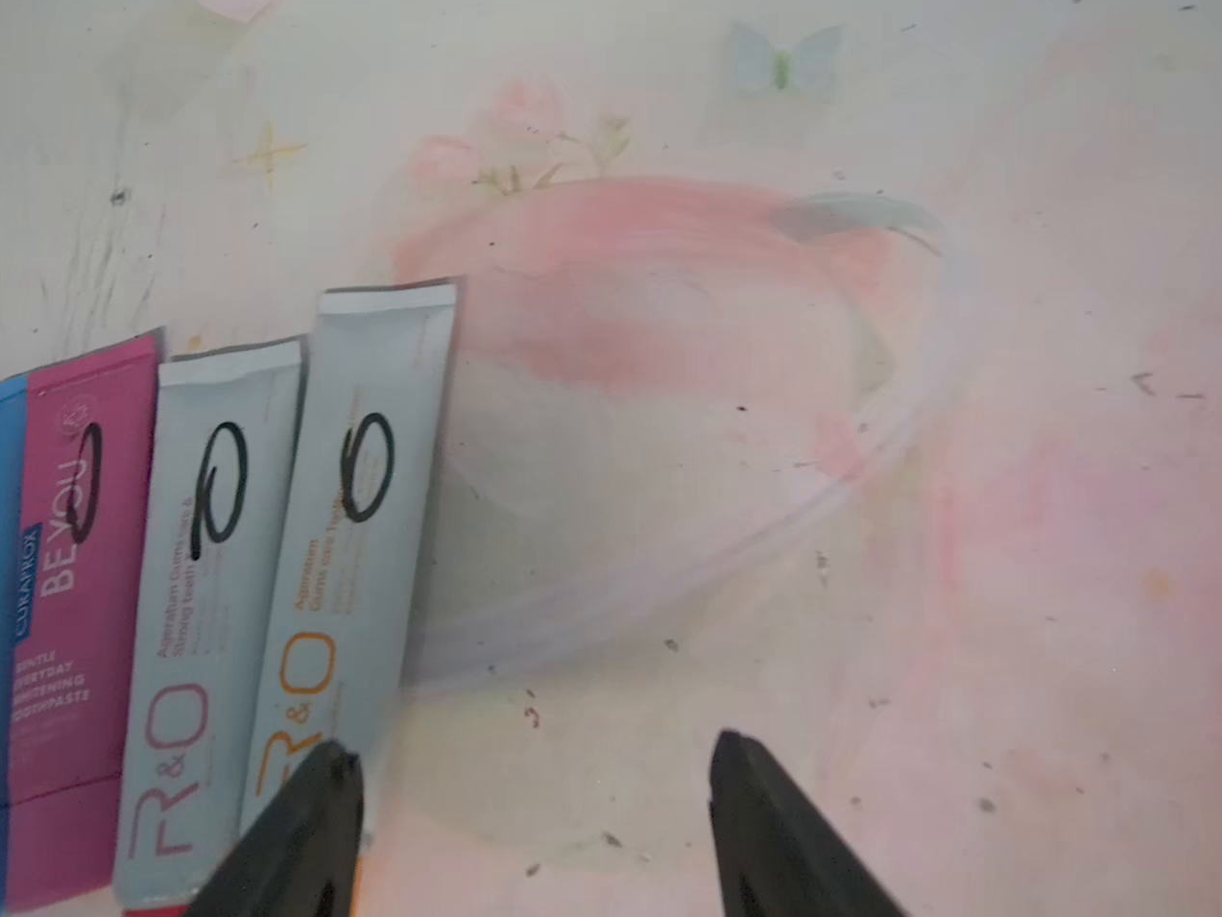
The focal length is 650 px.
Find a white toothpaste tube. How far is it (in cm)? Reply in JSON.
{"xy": [384, 331], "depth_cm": 21.2}
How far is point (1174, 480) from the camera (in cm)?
17.8
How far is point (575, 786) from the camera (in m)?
0.168
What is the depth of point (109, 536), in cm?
18.8
